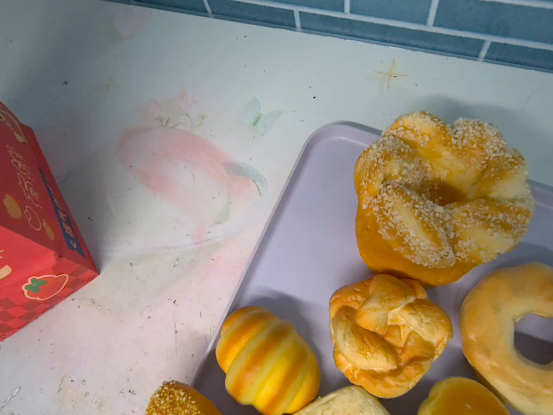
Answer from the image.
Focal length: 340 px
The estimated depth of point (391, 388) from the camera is 22.3 centimeters.
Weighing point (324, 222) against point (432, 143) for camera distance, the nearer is point (432, 143).
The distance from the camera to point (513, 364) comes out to 22.6 centimeters.
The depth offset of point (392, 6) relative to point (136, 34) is -8.9 centimeters.
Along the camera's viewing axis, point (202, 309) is 32.0 centimeters out.
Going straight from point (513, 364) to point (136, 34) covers 51.4 centimeters.
